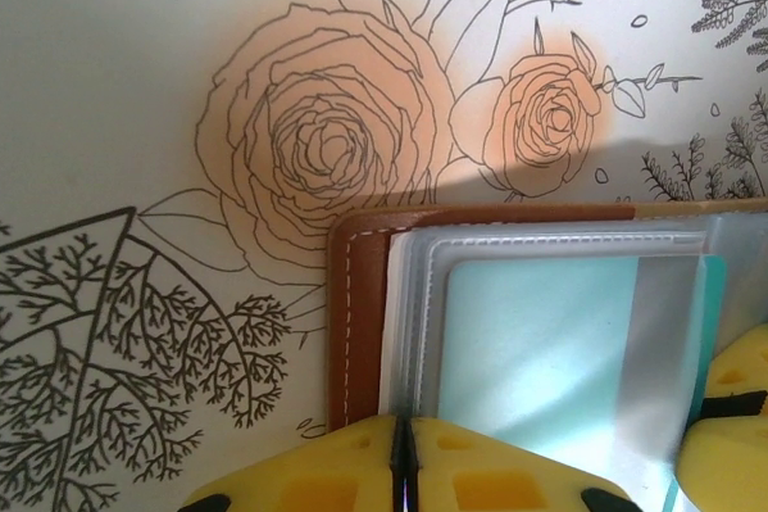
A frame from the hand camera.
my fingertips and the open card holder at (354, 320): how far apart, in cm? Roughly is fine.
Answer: 3 centimeters.
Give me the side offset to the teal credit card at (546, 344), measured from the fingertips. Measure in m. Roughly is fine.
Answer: 0.03 meters to the right.
